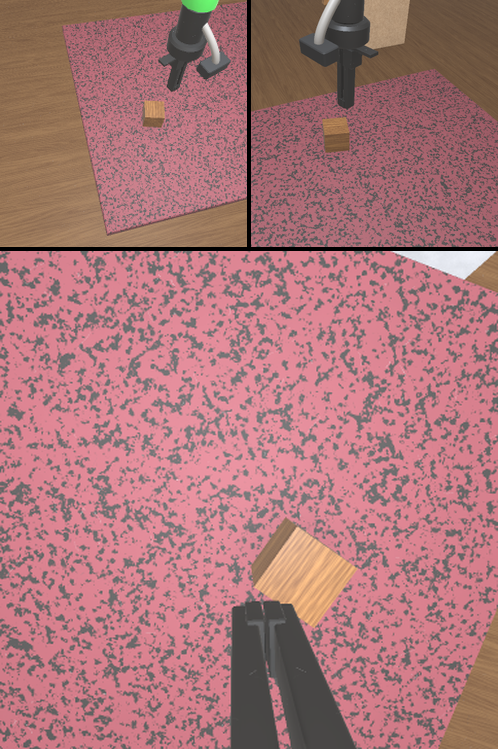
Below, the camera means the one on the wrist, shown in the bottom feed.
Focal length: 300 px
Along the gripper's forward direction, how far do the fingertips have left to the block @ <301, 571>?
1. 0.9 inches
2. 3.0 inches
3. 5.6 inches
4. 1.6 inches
2. 3.0 inches

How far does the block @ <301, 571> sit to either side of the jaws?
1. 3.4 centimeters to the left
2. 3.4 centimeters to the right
2. 3.4 centimeters to the right

